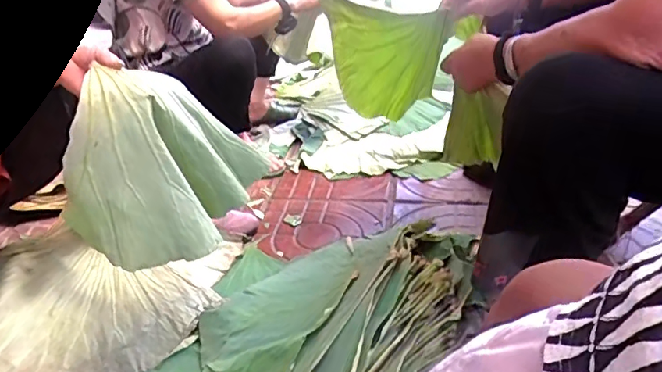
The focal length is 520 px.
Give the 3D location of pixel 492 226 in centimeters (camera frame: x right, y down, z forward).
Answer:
(21.6, 5.4, 69.4)

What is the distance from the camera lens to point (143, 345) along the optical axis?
893 mm

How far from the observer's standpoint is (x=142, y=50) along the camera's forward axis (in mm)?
1377

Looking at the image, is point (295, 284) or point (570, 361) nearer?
point (570, 361)

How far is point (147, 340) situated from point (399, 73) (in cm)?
68.6

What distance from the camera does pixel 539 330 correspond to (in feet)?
0.819

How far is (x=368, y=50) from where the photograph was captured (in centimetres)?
102.4

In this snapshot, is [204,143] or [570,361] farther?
[204,143]

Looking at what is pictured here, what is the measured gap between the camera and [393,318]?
28.10 inches

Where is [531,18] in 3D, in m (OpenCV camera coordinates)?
(0.391, -0.327, 1.017)

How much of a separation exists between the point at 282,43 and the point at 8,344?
1.045 metres

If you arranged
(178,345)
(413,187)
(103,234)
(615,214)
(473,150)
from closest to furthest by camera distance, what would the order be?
(615,214) < (103,234) < (178,345) < (473,150) < (413,187)

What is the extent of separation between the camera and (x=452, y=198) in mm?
1263

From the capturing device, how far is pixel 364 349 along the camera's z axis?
634mm

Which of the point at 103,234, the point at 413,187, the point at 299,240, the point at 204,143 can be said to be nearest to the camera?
the point at 103,234

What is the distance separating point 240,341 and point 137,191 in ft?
0.933

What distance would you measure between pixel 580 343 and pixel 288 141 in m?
1.411

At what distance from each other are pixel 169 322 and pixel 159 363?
0.073m

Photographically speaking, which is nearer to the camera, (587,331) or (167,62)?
(587,331)

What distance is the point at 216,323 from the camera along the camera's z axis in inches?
34.80

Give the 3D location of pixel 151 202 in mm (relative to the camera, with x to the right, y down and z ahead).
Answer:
(-244, 23, 708)

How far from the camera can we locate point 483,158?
106.9 centimetres

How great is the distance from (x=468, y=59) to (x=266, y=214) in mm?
634
